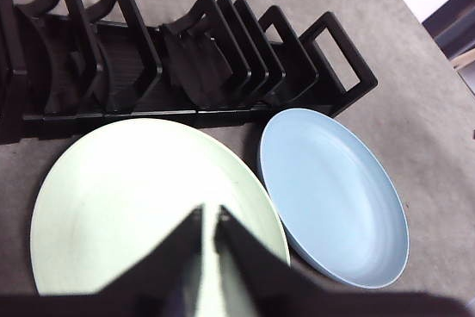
> how far forward must the claw go to be level with the blue plate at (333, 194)
In meters, please. No need to be exact.
around 0.28m
> What's the forward offset of the rack at (183, 80) from the fingertips along the tool axis? In meters, please. No need to be exact.
around 0.27m
> What's the sideways correction so the jaws line up with the rack at (183, 80)? In meters, please. No need to be exact.
left: 0.03m
> Should you shift left or right to be lined up with the blue plate?
right
